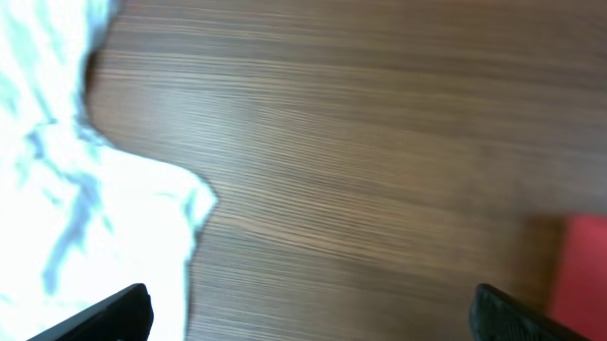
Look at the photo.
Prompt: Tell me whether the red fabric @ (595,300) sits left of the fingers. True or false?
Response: false

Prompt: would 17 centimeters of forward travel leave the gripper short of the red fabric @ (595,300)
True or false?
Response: false

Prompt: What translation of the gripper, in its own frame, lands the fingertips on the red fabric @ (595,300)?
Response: 19.3 centimeters right / 9.8 centimeters down / 9.6 centimeters forward

